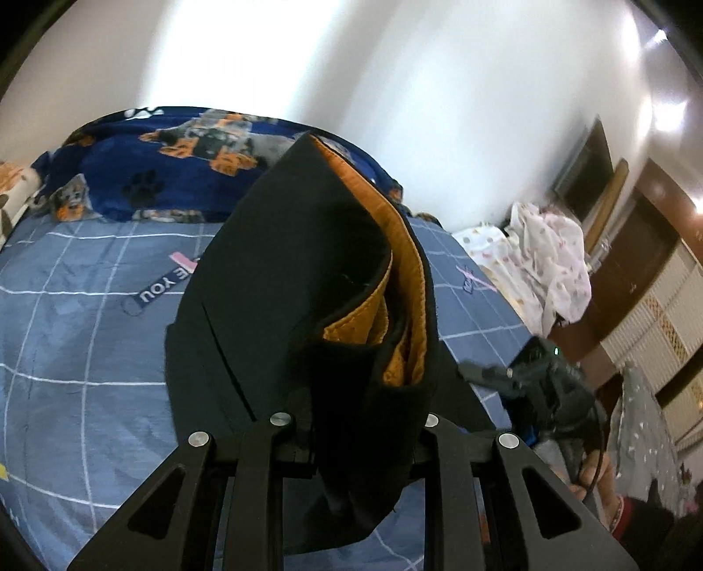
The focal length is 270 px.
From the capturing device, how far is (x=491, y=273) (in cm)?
87.0

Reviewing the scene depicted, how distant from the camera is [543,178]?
998 mm

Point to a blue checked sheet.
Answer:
(79, 343)

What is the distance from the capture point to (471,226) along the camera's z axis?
3.459 ft

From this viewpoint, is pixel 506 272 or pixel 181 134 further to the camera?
pixel 506 272

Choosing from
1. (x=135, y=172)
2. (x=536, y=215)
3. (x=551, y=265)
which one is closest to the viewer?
(x=135, y=172)

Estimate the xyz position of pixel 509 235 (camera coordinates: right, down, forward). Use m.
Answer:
(0.695, -0.274, 1.030)

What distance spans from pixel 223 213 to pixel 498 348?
56.3cm

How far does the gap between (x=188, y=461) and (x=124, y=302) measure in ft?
0.989

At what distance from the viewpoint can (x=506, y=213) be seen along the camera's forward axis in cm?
108.9

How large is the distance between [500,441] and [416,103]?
2.537 ft

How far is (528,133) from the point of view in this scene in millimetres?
757

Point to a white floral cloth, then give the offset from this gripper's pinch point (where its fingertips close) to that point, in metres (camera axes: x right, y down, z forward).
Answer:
(549, 259), offset (0.793, -0.185, 0.737)

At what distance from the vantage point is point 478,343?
1.494 feet

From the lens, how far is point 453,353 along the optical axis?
410 millimetres

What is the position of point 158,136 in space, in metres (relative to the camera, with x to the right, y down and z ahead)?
(-0.336, -0.279, 0.316)

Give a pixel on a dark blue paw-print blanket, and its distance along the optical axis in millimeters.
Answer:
(176, 167), 331 millimeters

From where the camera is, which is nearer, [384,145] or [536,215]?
[384,145]

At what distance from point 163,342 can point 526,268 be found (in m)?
1.176

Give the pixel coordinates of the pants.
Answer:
[286,272]

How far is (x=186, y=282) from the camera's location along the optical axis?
1.006 ft
